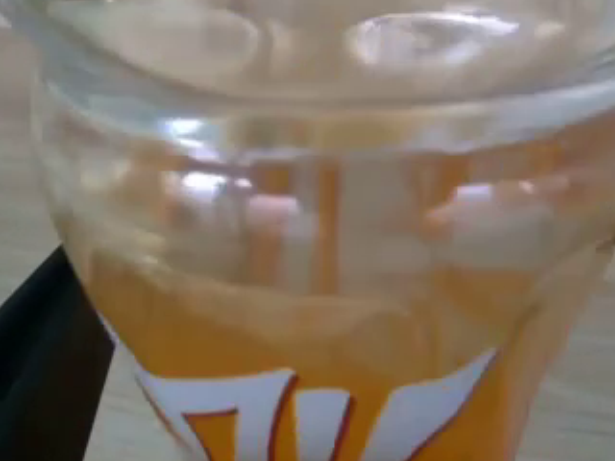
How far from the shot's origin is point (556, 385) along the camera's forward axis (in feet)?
0.691

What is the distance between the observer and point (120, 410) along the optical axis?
0.707 feet

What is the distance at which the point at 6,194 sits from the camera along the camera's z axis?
12.72 inches

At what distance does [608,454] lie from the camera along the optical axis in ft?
0.623

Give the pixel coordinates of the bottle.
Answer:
[350, 279]

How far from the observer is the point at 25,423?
0.254 feet
